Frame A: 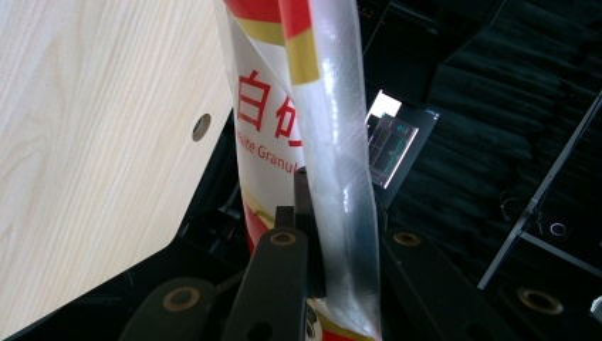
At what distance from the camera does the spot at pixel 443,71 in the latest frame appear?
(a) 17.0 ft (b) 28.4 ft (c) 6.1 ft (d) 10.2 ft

c

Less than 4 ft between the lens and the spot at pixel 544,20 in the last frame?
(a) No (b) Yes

a

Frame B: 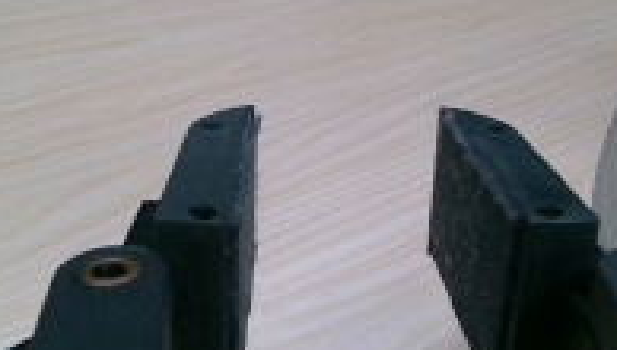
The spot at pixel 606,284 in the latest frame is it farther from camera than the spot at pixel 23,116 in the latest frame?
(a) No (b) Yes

a

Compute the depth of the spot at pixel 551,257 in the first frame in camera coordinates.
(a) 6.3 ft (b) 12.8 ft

a

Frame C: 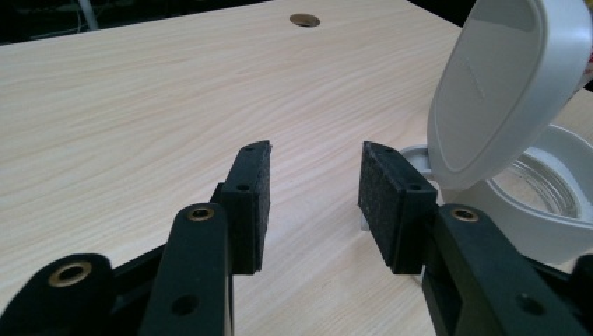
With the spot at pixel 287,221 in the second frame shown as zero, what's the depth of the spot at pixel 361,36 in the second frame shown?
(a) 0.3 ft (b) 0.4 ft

b

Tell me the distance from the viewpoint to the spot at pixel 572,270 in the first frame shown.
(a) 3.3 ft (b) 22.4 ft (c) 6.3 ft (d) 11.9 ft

c

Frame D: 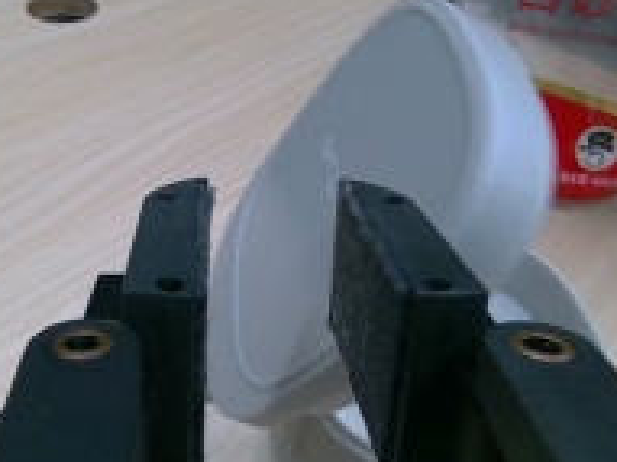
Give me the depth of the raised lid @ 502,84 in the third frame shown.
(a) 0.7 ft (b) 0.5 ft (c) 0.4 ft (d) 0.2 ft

c

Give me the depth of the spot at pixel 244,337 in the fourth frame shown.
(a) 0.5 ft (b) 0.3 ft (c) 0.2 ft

a

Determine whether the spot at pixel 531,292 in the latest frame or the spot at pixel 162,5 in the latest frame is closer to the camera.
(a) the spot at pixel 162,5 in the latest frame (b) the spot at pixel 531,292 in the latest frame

b

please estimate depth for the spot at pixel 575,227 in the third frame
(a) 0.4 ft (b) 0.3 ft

a

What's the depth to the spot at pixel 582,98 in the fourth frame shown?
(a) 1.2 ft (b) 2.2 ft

a

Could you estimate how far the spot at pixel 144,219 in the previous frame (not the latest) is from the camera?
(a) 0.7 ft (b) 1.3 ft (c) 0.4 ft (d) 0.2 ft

a

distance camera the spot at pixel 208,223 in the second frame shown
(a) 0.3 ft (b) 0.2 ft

a

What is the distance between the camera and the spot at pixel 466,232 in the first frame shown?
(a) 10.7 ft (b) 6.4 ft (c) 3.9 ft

b

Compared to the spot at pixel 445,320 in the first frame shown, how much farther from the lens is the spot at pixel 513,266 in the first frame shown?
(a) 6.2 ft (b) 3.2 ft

a

